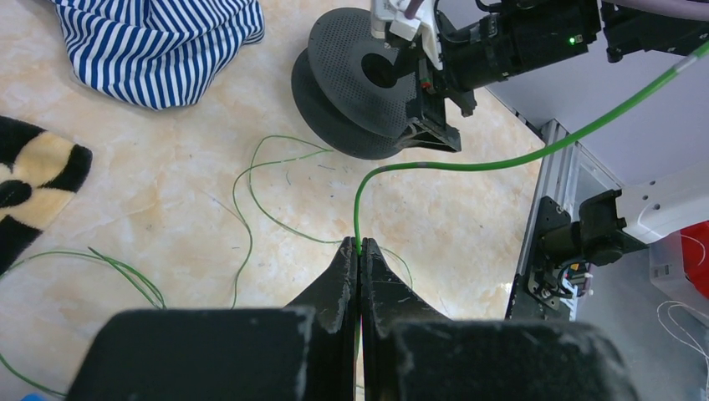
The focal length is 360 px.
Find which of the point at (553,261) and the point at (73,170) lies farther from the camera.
The point at (553,261).
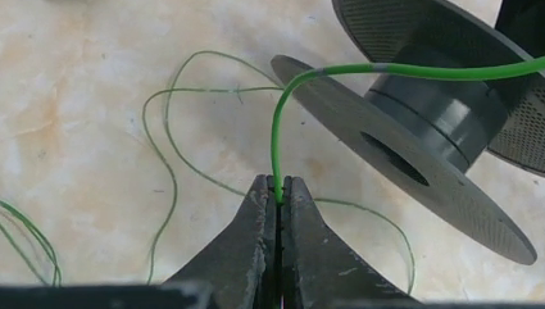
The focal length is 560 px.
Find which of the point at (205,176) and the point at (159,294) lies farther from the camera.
The point at (205,176).
